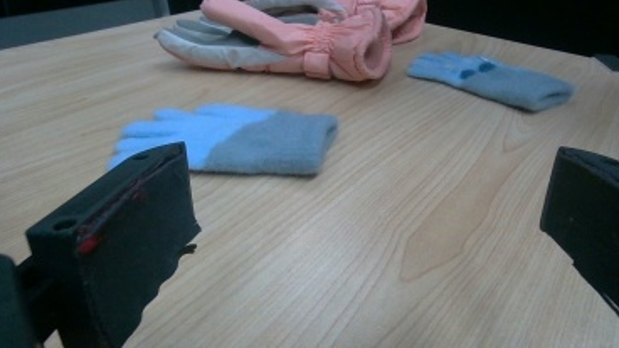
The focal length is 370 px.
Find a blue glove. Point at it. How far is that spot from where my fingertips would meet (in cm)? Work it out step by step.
Where the fingertips would meet: at (364, 170), depth ≈ 11.4 cm
Blue glove: at (525, 89), depth ≈ 28.7 cm
Ahead = object depth - fingertip depth = 28.7 - 11.4 = 17.3 cm
Right of the fingertips ≈ 14.3 cm
Down from the fingertips ≈ -5.2 cm
Straight-line distance = √(ahead² + right² + down²) = √(17.3² + 14.3² + (-5.2)²) = 23.0 cm
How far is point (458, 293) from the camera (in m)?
0.148
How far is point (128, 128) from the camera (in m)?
0.237
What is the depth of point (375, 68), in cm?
31.4
